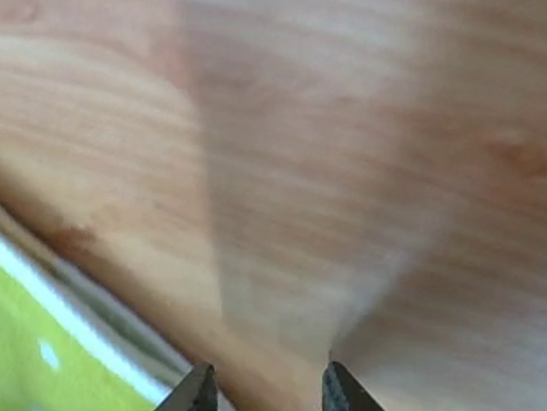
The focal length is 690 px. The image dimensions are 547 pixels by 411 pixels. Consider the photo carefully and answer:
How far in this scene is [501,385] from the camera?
12.4 cm

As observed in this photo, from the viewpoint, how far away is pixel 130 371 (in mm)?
166

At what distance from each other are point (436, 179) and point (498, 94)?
0.057 ft

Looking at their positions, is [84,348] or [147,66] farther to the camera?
[84,348]

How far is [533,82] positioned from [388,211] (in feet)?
0.107

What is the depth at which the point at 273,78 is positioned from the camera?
0.340ft

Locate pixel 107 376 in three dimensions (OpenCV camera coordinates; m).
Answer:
(-0.043, 0.044, 0.174)

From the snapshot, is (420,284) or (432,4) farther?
(420,284)

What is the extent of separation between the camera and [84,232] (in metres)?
0.161

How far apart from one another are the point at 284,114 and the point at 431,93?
0.079 feet

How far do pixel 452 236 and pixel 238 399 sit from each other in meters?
0.096

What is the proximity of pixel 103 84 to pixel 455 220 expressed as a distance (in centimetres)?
6.5

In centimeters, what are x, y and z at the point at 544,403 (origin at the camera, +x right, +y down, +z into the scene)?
(5.0, 3.6, 12.1)

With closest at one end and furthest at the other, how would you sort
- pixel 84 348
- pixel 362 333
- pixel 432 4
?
pixel 432 4
pixel 362 333
pixel 84 348

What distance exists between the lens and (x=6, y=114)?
5.67 inches

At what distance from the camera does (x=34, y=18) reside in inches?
4.74

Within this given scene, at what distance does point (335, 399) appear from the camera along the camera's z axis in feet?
0.385

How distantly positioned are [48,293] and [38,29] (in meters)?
0.067

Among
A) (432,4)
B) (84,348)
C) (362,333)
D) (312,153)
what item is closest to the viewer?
(432,4)

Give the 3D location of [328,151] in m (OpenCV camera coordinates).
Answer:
(0.008, -0.008, 0.108)

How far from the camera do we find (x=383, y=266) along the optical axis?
119 mm

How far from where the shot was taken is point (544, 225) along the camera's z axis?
9.7cm
